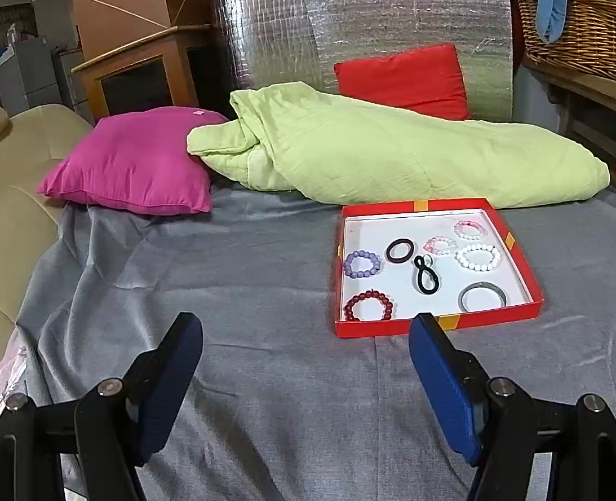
range to point (517, 231): 52 centimeters.
point (403, 47) depth estimate: 97 centimeters.
Euclidean distance point (299, 253) to point (506, 64): 98 centimeters.
point (506, 64) farther than point (299, 253) by: 32 centimeters.
point (303, 30) depth estimate: 97 centimeters.
point (360, 383) distance from viewpoint: 36 centimeters.
